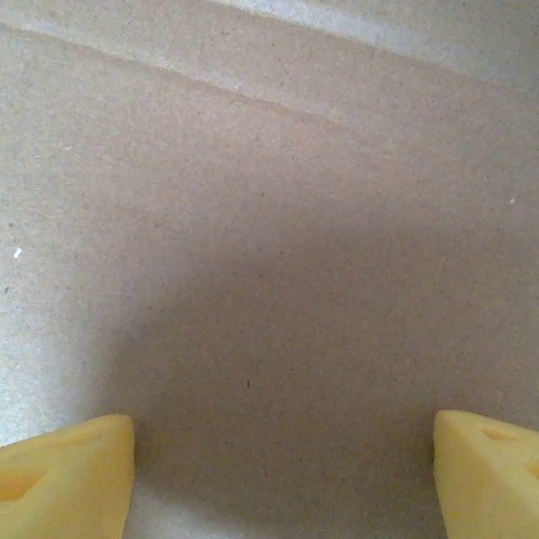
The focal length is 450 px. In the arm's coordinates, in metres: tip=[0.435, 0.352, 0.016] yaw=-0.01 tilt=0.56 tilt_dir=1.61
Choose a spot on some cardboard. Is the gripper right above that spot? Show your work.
Cardboard: pixel (294, 240)
Going straight down, the gripper lands at: (283, 434)
Error right in the picture ≈ 0.004 m
Error up in the picture ≈ 0.042 m
Picture right, in the arm's axes = (cos(yaw), sin(yaw)) = (cos(-0.01), sin(-0.01)) = (1.000, -0.010)
Picture up, in the arm's axes = (-sin(yaw), cos(yaw)) = (0.010, 1.000)
Move = error right · picture right + error up · picture up = 0.004 · (1.000, -0.010) + 0.042 · (0.010, 1.000) = (0.004, 0.042) m
Goal = tip + move = (0.435, 0.352) + (0.004, 0.042) = (0.439, 0.394) m
Distance to move = √(0.004² + 0.042²) = 0.042 m
Lined up (within 0.02 m)? 0.042 ≥ 0.02, so no
